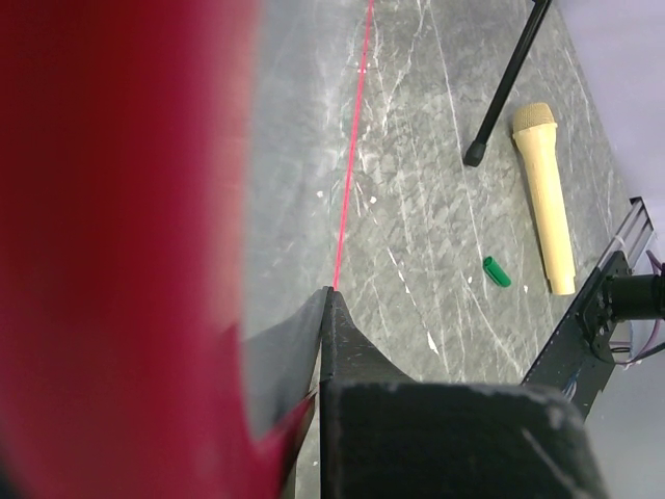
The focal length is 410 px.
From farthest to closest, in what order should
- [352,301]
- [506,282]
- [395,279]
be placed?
[506,282], [395,279], [352,301]

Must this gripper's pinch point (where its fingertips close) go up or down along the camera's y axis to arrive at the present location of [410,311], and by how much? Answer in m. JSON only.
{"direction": "down", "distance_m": 0.034}

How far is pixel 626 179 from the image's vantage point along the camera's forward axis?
2.478 ft

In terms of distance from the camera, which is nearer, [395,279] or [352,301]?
[352,301]

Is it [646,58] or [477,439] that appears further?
[646,58]

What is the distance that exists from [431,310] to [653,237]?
0.665 m

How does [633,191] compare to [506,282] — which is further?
[633,191]

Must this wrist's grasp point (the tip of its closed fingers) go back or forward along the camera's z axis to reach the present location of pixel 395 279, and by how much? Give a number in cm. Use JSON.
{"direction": "forward", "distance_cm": 20.3}

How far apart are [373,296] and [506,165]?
0.904ft

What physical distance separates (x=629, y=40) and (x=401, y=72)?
0.530 metres

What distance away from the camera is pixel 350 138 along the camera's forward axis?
34.6cm

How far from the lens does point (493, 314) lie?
0.428 meters

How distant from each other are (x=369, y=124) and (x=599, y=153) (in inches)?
20.62

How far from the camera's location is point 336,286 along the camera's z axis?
0.314 metres

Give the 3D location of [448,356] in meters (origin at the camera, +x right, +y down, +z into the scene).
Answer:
(0.109, 0.097, 0.378)

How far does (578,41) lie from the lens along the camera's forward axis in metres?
0.691

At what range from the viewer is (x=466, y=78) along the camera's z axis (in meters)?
0.468

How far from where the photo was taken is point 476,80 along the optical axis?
1.578ft

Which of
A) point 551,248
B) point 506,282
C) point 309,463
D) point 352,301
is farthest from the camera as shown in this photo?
point 551,248

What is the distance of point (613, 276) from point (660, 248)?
0.293 m

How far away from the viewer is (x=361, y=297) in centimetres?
32.7

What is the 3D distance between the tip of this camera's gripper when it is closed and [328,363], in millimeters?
65

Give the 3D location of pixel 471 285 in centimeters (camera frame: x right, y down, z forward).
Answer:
(14.3, 3.4, 41.4)

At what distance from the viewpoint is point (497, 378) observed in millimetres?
417

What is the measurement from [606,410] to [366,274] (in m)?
0.447

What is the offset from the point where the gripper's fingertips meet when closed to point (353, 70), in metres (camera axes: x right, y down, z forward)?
(0.026, -0.179, 0.210)

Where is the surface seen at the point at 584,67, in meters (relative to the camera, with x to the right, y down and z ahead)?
(0.441, -0.321, 0.699)
